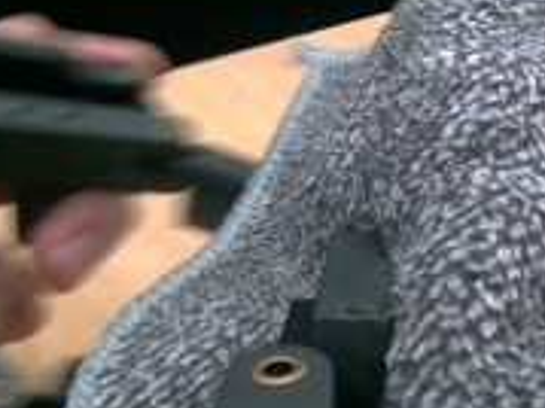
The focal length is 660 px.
- what's the real distance the grey cloth @ (497, 239) to point (129, 108)
Options: 23.6 centimeters | 12.5 centimeters | 44.6 centimeters
- 12.5 centimeters
- What's the depth to point (513, 211)?
Options: 8.0 centimeters | 14.3 centimeters | 4.5 centimeters
- 8.0 centimeters
- Checking: how far is point (363, 306) from point (4, 379)?
Options: 11.7 centimeters | 3.1 centimeters | 4.8 centimeters | 7.5 centimeters
- 7.5 centimeters
